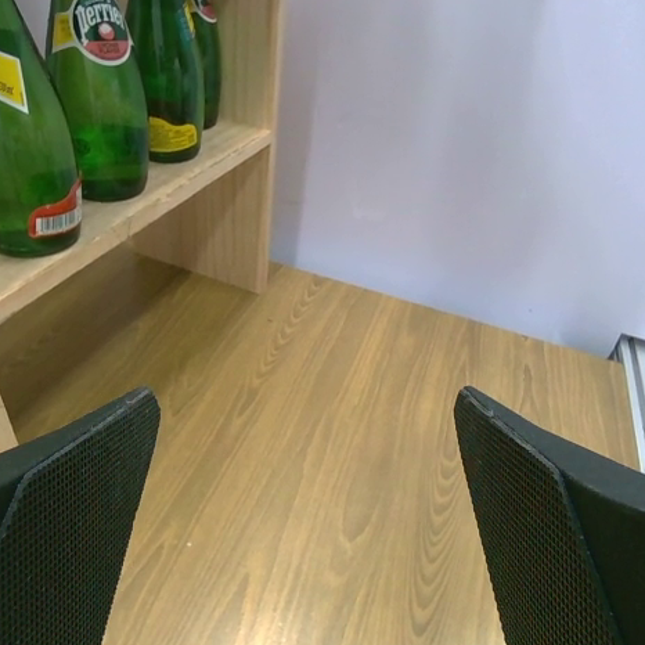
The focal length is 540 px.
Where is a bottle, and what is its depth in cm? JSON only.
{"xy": [0, 114], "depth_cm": 28.6}
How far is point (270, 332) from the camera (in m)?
0.650
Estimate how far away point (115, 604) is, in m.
0.391
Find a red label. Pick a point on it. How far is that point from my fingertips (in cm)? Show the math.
Where the fingertips would meet: at (302, 400), depth ~ 14.9 cm
Red label: at (60, 217), depth ~ 33.6 cm
Forward = object depth - fingertip depth = 33.6 - 14.9 = 18.7 cm
Right of the fingertips ~ -16.0 cm
Down from the fingertips ~ -9.0 cm
Distance = sqrt(forward**2 + right**2 + down**2) = sqrt(18.7**2 + (-16.0)**2 + (-9.0)**2) = 26.2 cm
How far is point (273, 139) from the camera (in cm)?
58.7
